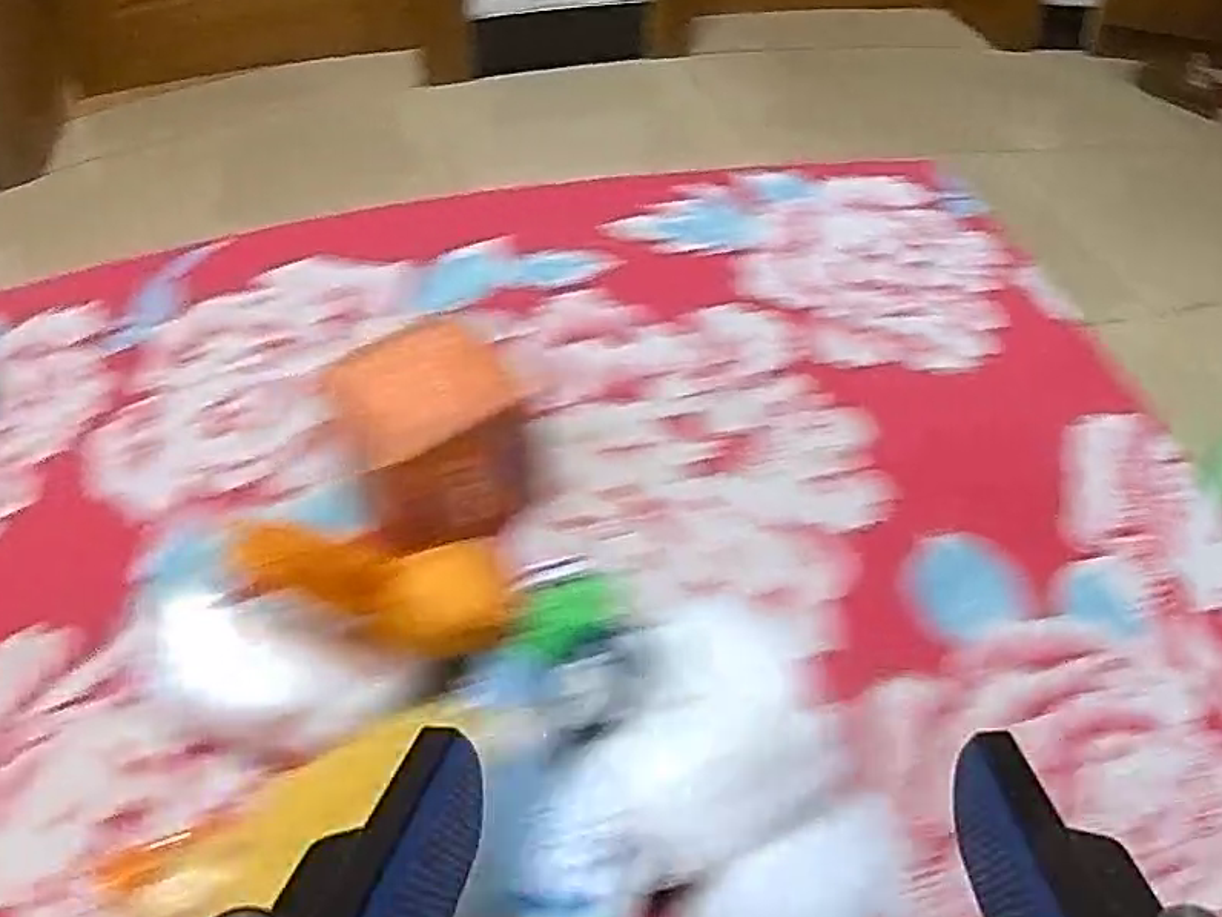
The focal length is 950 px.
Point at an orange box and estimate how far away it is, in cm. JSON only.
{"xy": [429, 406], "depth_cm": 22.8}
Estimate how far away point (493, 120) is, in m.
1.526
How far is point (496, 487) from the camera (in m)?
0.247
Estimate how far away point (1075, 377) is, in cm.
33.3
